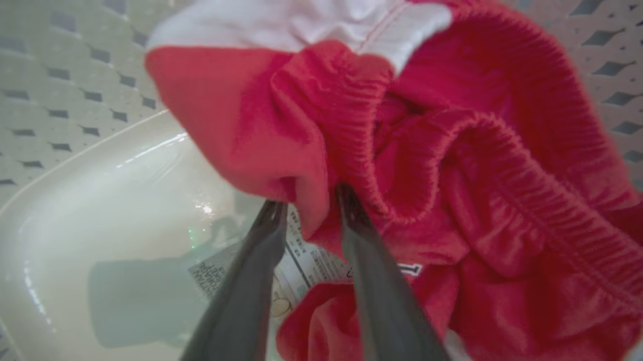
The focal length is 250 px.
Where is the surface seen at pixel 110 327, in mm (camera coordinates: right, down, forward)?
(-112, 82, 122)

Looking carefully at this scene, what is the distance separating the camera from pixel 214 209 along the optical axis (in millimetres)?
133

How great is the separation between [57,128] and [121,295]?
0.09 m

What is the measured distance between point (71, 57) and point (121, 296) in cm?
11.7

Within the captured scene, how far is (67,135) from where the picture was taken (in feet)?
0.32

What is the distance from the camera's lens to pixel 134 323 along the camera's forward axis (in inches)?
4.94

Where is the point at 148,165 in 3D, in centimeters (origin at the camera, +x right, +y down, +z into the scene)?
(-8.8, -0.4, 12.3)

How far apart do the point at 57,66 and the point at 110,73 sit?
0.02m

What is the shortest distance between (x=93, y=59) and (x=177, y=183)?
0.219ft

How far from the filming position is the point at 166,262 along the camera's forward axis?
0.420 feet

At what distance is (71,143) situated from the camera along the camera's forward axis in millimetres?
102

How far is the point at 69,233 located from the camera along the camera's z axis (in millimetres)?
115

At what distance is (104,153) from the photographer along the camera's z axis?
0.376 ft

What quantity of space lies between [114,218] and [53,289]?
46 millimetres

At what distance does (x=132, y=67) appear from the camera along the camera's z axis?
0.09m

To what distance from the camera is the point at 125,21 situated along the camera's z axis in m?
0.07

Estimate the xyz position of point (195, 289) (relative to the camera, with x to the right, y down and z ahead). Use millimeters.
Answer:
(-70, 64, 133)

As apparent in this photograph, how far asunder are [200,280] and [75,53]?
11.5cm
